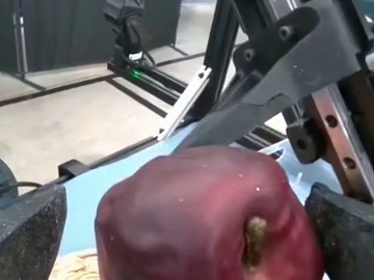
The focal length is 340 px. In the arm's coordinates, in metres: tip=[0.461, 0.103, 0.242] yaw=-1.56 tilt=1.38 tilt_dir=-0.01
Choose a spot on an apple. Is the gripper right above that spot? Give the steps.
Apple: pixel (201, 243)
Where the gripper would land: (181, 198)
Gap right in the image ≈ 0.000 m
Gap up in the image ≈ -0.031 m
Image right, in the arm's axes = (cos(yaw), sin(yaw)) = (cos(-1.56), sin(-1.56)) = (0.011, -1.000)
Image up, in the arm's axes = (-sin(yaw), cos(yaw)) = (1.000, 0.011)
Move = gap right × image right + gap up × image up = 0.000 × (0.011, -1.000) + (-0.031) × (1.000, 0.011) = (-0.031, 0.000) m
New position = tip + move = (0.461, 0.103) + (-0.031, 0.000) = (0.430, 0.103) m
Length of the move = √((-0.031)² + 0.000²) = 0.031 m
Lined up (within 0.02 m)? 0.031 ≥ 0.02, so no
